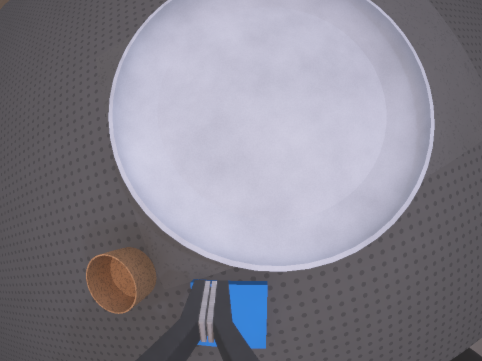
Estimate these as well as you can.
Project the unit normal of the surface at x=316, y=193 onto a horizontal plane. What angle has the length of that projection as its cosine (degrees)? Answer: ~90°
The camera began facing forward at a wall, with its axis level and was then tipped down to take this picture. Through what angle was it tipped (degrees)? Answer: ~83°
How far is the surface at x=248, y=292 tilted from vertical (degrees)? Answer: ~90°
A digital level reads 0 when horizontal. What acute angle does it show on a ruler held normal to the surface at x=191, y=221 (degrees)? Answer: ~48°
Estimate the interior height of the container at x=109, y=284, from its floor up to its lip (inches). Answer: ~1 inch
